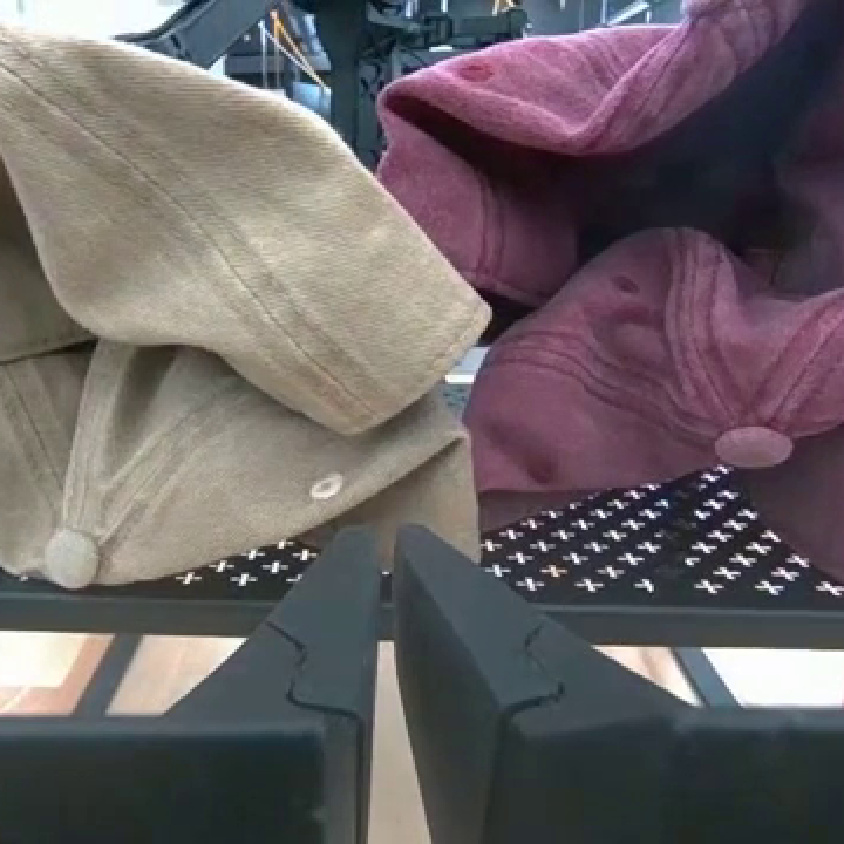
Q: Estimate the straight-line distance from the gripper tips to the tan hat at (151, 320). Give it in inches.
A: 4.1
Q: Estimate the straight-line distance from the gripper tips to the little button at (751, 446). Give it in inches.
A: 6.7
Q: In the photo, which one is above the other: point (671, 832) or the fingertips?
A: the fingertips
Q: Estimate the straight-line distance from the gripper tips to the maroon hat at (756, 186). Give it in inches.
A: 9.2
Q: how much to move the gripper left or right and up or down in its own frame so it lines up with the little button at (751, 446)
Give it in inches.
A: right: 4.7, down: 1.2
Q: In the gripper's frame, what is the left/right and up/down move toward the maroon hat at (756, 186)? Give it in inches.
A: right: 5.6, up: 1.6
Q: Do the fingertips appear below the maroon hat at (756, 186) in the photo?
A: yes
